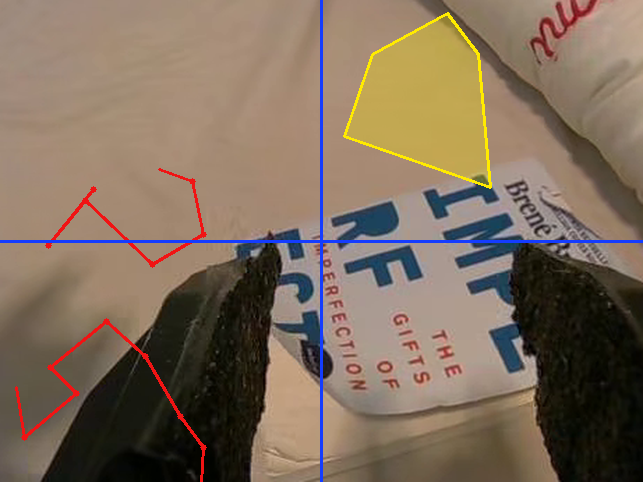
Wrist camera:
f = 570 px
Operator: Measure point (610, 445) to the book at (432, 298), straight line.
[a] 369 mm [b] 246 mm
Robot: b
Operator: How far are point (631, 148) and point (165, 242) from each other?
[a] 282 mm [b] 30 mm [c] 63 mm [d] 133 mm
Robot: a
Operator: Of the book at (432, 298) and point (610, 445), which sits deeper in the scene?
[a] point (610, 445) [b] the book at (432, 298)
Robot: b
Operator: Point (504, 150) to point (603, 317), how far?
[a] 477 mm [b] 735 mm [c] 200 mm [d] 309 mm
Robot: d
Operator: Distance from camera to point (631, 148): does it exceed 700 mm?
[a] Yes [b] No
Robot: b
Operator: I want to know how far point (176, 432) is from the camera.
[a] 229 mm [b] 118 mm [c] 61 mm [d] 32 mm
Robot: c
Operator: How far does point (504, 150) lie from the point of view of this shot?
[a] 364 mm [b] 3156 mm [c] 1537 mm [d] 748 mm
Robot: a
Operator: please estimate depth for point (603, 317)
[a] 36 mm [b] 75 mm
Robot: b
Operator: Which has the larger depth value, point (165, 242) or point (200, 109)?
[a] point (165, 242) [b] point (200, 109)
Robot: b
